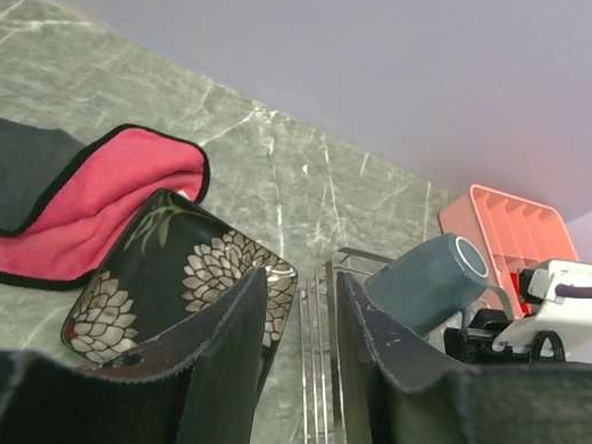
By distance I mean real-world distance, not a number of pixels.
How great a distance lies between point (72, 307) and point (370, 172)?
1.609 ft

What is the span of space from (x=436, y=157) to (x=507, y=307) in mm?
293

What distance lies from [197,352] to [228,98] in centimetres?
59.3

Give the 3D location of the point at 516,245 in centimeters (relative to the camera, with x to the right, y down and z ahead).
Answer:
(39.0, 4.2, 76.4)

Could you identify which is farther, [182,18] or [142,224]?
[182,18]

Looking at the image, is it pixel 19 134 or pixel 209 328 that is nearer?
pixel 209 328

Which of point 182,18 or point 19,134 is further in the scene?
point 182,18

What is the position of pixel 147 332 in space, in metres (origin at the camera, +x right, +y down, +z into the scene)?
(-0.141, 0.105, 0.428)

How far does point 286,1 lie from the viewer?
1.768 ft

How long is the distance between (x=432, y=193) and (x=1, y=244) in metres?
0.659

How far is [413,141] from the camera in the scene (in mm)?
737

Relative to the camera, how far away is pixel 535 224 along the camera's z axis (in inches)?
33.51

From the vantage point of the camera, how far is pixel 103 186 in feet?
1.499

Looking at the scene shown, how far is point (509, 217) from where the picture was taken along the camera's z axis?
0.820 m

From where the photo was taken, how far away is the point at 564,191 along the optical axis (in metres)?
0.840

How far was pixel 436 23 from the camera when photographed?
0.551m

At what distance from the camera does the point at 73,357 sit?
1.295ft

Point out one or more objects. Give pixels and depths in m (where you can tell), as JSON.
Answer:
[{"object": "rack", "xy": [326, 340]}, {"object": "square plate", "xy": [174, 282], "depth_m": 0.464}]
